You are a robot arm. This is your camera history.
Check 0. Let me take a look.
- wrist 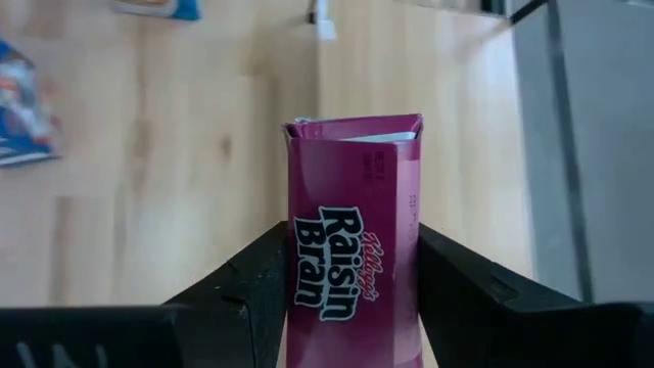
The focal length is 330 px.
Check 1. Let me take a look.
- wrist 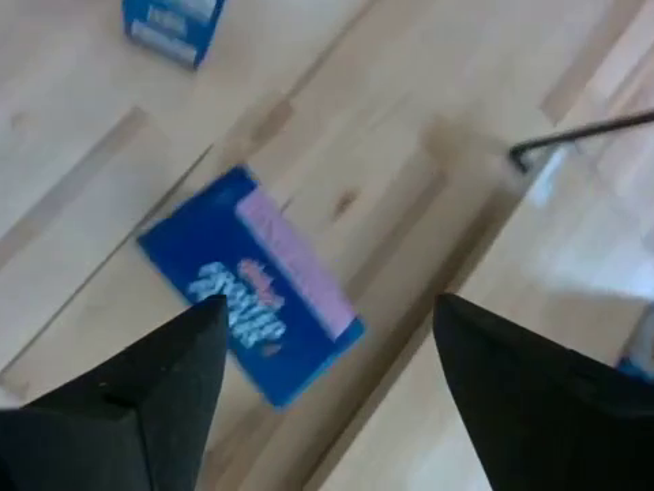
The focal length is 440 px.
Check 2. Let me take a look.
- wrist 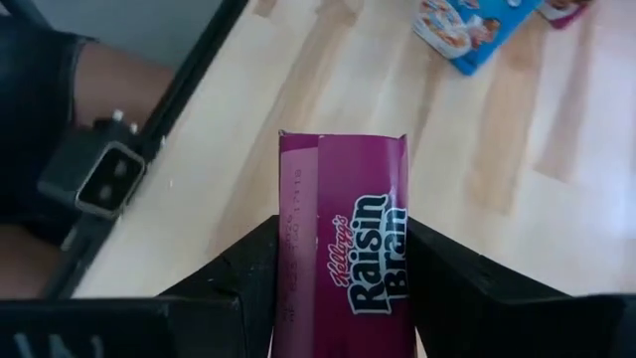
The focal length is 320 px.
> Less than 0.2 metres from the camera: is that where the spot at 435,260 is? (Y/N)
Y
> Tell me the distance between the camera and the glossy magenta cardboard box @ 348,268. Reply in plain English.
0.083 metres from the camera.
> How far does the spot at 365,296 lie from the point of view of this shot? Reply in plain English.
The spot at 365,296 sits about 0.082 metres away.
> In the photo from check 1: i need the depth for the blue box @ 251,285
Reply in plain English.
Its depth is about 0.134 metres.
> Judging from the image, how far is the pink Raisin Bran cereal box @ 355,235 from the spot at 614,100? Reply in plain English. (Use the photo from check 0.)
Straight line: 2.065 metres.
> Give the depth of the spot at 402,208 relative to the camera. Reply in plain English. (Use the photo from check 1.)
That's 0.297 metres.
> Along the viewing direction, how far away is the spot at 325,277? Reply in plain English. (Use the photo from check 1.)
Maybe 0.146 metres.
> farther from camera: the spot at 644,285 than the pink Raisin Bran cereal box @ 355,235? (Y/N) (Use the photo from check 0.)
Y
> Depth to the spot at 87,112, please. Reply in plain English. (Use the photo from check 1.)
Close to 0.223 metres.
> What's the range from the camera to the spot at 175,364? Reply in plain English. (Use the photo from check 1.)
Roughly 0.069 metres from the viewpoint.
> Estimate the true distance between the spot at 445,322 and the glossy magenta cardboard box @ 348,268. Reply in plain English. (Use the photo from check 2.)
Roughly 0.025 metres in a straight line.
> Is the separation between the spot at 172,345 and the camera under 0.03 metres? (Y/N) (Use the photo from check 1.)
N
